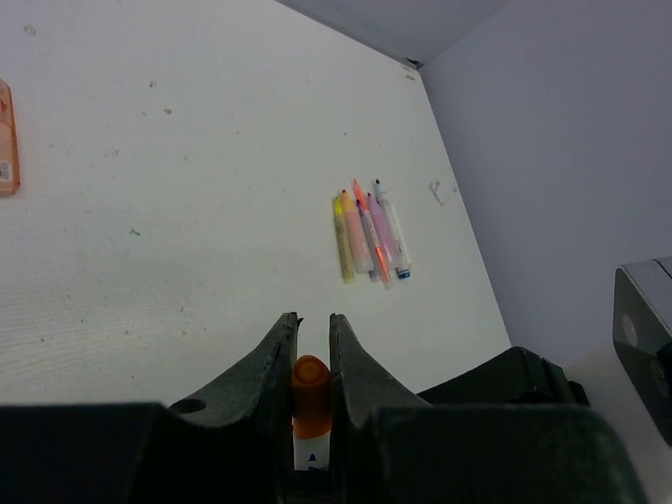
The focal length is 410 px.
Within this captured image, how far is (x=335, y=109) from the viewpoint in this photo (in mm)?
555

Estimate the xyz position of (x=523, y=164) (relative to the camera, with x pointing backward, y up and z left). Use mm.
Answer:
(-724, 161, -322)

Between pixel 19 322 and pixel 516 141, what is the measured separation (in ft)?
2.439

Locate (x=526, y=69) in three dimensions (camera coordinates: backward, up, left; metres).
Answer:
(-0.715, 0.327, -0.324)

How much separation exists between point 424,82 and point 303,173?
515 mm

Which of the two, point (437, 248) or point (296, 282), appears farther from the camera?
point (437, 248)

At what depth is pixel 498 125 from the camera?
2.467 ft

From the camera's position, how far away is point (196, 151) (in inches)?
14.82

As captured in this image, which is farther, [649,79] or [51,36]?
[649,79]

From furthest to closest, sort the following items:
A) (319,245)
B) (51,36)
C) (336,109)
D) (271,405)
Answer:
(336,109) → (319,245) → (51,36) → (271,405)

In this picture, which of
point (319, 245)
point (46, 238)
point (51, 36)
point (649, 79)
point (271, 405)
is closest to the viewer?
point (271, 405)

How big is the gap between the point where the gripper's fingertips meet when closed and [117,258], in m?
0.219

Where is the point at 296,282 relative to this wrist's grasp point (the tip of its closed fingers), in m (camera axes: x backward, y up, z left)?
(-0.263, -0.003, 0.038)

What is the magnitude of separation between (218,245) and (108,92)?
0.503 ft

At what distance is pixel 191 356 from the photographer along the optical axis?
1.031 feet

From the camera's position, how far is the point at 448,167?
2.464 ft

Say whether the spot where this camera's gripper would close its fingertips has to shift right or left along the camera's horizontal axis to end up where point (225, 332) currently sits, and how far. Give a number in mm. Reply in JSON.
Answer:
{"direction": "left", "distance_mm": 89}

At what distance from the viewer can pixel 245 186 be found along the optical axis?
404mm

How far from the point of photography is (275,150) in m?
0.449

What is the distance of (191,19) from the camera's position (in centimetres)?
42.4

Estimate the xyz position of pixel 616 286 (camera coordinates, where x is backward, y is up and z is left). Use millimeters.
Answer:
(-125, -10, -85)

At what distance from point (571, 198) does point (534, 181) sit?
68mm

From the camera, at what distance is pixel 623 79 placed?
0.621 metres

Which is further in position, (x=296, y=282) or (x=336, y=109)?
(x=336, y=109)

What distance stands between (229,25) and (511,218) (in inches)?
21.75

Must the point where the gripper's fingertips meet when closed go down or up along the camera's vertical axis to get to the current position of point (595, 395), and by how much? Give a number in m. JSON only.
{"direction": "down", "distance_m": 0.026}

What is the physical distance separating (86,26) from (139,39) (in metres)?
0.043
